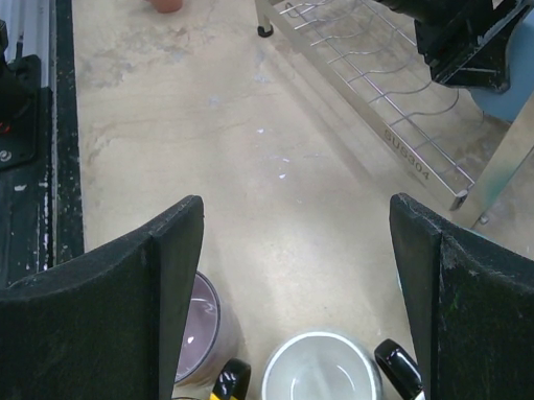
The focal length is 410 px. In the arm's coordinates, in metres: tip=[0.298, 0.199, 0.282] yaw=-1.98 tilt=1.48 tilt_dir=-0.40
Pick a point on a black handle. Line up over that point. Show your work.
Black handle: pixel (232, 384)
Going straight down, the gripper lands at: (326, 339)
Offset right in the picture ≈ -0.066 m
Offset up in the picture ≈ -0.043 m
Picture right, in the arm's axes = (cos(yaw), sin(yaw)) = (cos(-1.98), sin(-1.98)) = (-0.398, -0.917)
Picture up, in the arm's axes = (-sin(yaw), cos(yaw)) = (0.917, -0.398)
Move = offset right × picture right + offset up × picture up = -0.066 × (-0.398, -0.917) + (-0.043) × (0.917, -0.398) = (-0.013, 0.078) m
Goal = tip + move = (0.298, 0.199) + (-0.013, 0.078) = (0.285, 0.277) m
Length of the move = √((-0.013)² + 0.078²) = 0.079 m
Lined up already (within 0.02 m)? 0.079 ≥ 0.02, so no
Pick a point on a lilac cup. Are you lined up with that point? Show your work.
Lilac cup: pixel (211, 340)
Going straight down, the gripper lands at: (326, 339)
Offset right in the picture ≈ -0.083 m
Offset up in the picture ≈ -0.015 m
Picture right, in the arm's axes = (cos(yaw), sin(yaw)) = (cos(-1.98), sin(-1.98)) = (-0.398, -0.917)
Picture up, in the arm's axes = (-sin(yaw), cos(yaw)) = (0.917, -0.398)
Move = offset right × picture right + offset up × picture up = -0.083 × (-0.398, -0.917) + (-0.015) × (0.917, -0.398) = (0.019, 0.082) m
Goal = tip + move = (0.298, 0.199) + (0.019, 0.082) = (0.317, 0.281) m
Length of the move = √(0.019² + 0.082²) = 0.084 m
Lined up (within 0.02 m)? 0.084 ≥ 0.02, so no
